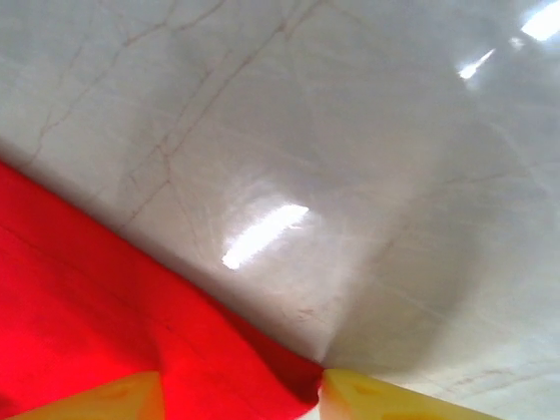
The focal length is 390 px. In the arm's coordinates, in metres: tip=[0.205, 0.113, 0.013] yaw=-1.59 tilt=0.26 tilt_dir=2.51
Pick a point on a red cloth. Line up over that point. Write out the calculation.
Red cloth: at (42, 308)
Where the gripper would land: (241, 386)
Offset right in the image ≈ -0.044 m
Offset up in the image ≈ 0.021 m
Image right, in the arm's axes = (cos(yaw), sin(yaw)) = (cos(-1.59), sin(-1.59)) = (-0.019, -1.000)
Image up, in the arm's axes = (-sin(yaw), cos(yaw)) = (1.000, -0.019)
Move = offset right × image right + offset up × image up = -0.044 × (-0.019, -1.000) + 0.021 × (1.000, -0.019) = (0.022, 0.044) m
Target = tip + move = (0.205, 0.113) + (0.022, 0.044) = (0.227, 0.157) m
Distance to move = √(0.022² + 0.044²) = 0.049 m
Lined up before the move (within 0.02 m)? 0.049 ≥ 0.02, so no
